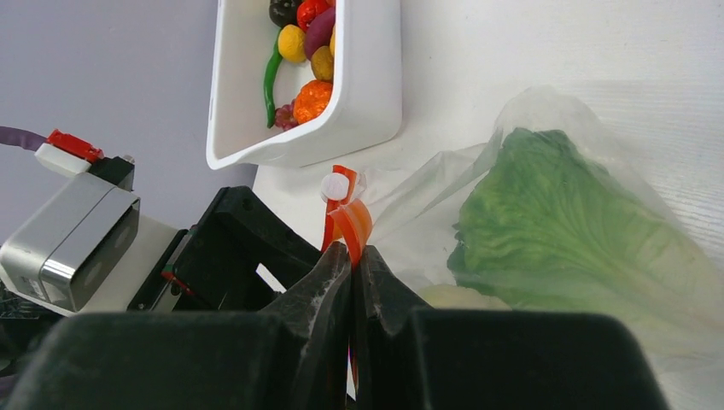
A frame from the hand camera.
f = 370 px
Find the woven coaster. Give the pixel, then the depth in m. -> Woven coaster not found.
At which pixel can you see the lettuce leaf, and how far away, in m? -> [556, 214], 0.318 m
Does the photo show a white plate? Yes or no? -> No.
